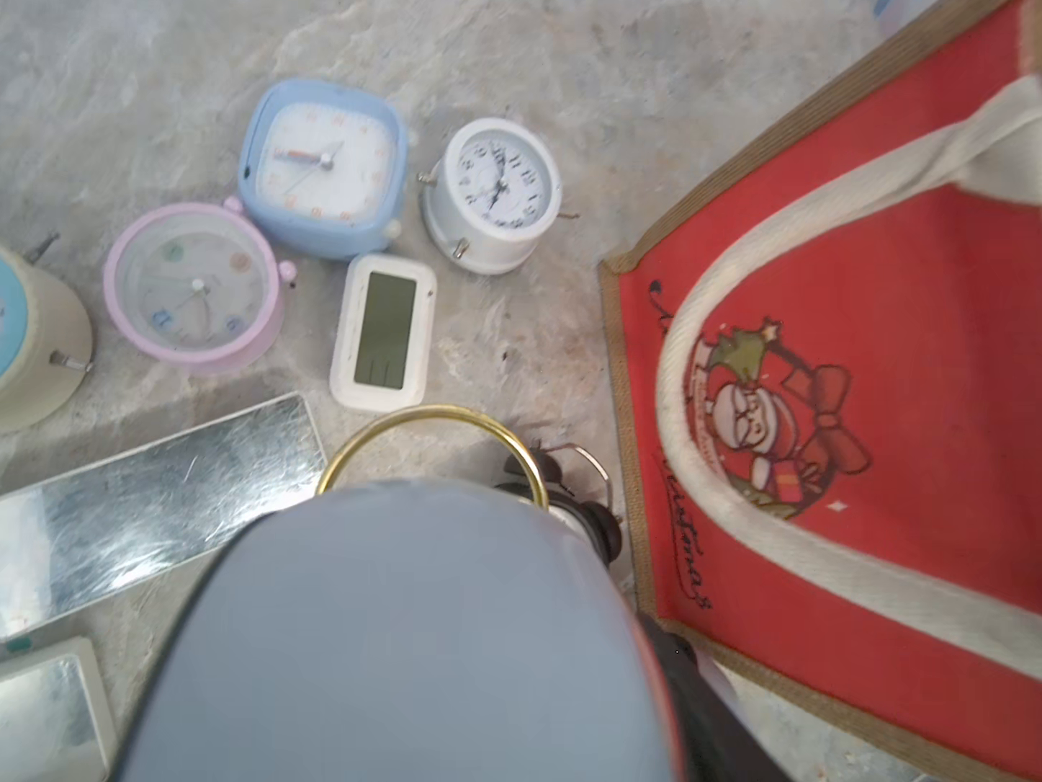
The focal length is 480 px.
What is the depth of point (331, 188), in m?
0.286
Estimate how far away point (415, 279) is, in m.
0.293
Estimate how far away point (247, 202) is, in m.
0.266
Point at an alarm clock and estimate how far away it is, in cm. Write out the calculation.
Position in the image: (321, 174)
Edge pixels: (315, 255), (330, 84)
Apparent size = √((330 - 315)² + (255 - 84)²) = 172 px
True size ≈ 9.8 cm
Distance from the camera = focal length · true size / apparent size = 480 · 9.8 / 172 = 27.3 cm
